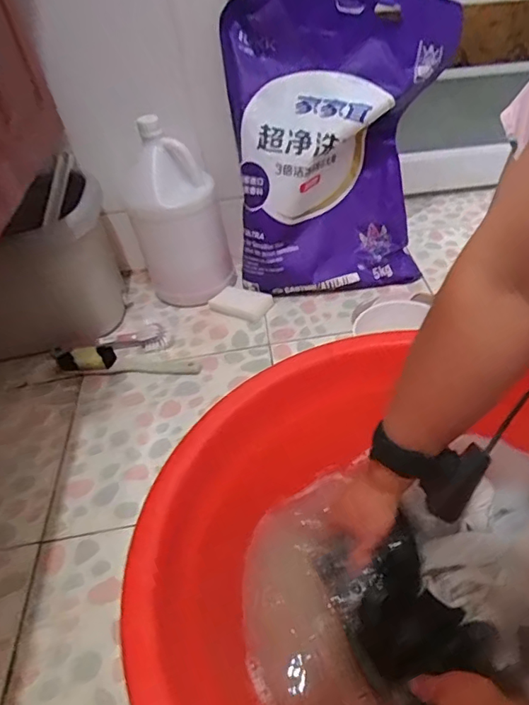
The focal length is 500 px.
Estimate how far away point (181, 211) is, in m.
0.816
